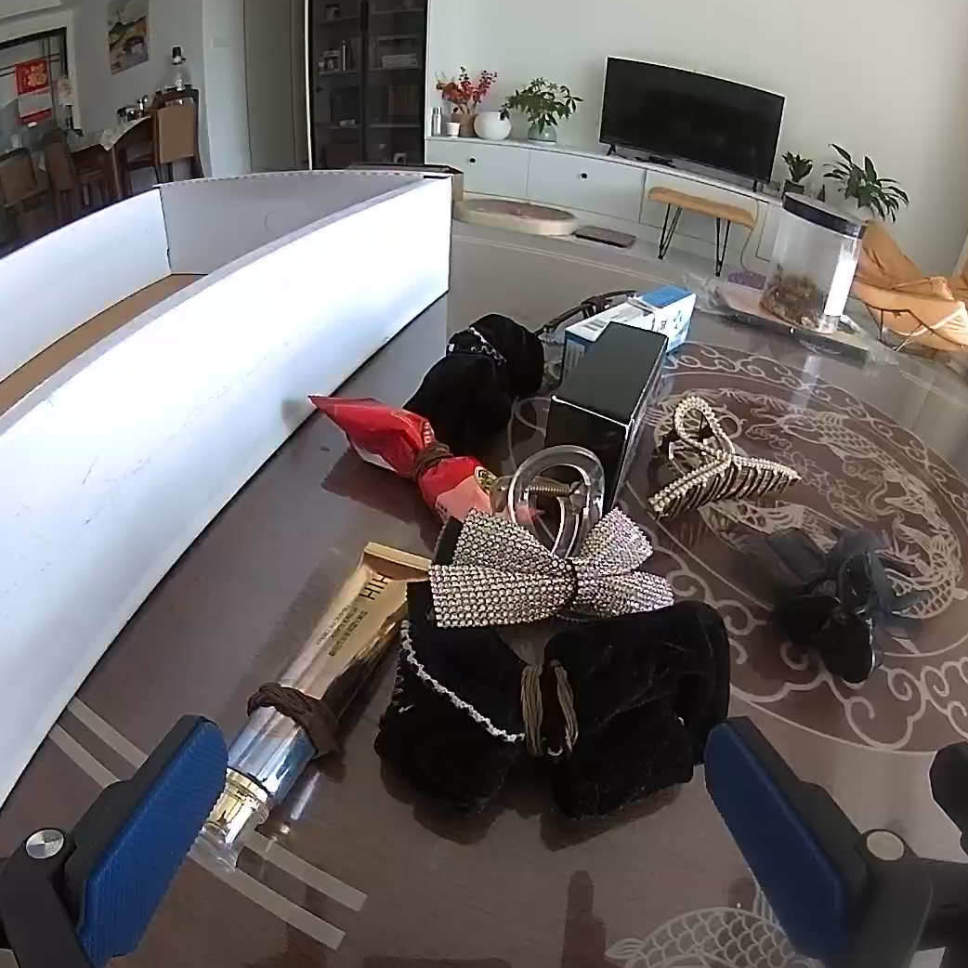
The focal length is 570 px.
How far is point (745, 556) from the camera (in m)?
0.24
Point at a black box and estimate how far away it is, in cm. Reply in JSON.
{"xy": [596, 410], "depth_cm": 20.7}
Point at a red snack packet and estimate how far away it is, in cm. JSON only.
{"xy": [395, 439], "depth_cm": 25.1}
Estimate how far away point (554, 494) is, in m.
0.20
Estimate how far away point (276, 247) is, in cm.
22.3
